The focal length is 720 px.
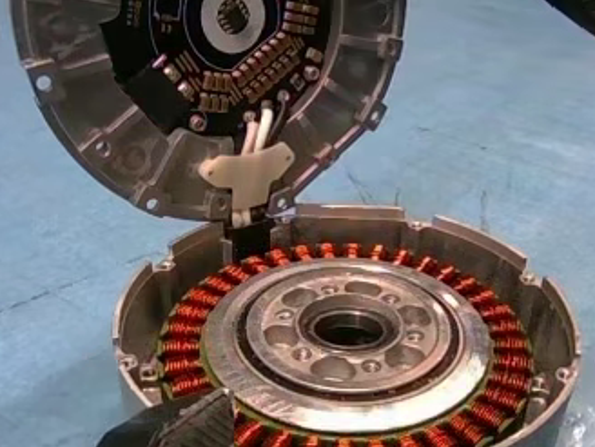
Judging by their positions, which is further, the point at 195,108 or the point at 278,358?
the point at 195,108

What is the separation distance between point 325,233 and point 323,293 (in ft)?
0.100

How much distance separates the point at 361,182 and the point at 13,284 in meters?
0.123

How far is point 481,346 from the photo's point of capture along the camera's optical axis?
14.3 centimetres

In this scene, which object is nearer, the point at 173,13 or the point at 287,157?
the point at 173,13

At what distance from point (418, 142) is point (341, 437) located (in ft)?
0.645

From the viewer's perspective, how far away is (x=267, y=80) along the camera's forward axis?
173 millimetres

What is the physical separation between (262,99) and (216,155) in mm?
18

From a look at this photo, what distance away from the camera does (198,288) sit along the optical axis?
16.6 centimetres

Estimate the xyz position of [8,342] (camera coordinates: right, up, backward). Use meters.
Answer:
(-0.073, -0.031, -0.189)

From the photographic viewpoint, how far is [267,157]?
0.176m

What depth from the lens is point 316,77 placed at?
0.179 m

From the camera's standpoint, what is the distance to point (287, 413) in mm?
126

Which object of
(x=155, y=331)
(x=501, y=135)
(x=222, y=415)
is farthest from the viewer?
(x=501, y=135)

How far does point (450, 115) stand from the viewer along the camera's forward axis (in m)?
0.328

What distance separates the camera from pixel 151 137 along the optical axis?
0.161 metres

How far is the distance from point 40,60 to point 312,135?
0.065 m

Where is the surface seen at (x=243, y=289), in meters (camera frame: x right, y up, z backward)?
(-0.012, -0.015, -0.161)

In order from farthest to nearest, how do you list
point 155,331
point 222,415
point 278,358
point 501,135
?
point 501,135 > point 155,331 > point 278,358 > point 222,415

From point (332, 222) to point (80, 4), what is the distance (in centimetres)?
7.6

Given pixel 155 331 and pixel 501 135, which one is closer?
pixel 155 331

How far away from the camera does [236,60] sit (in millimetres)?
168

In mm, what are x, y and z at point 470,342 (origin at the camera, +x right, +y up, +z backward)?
(35, -24, -143)
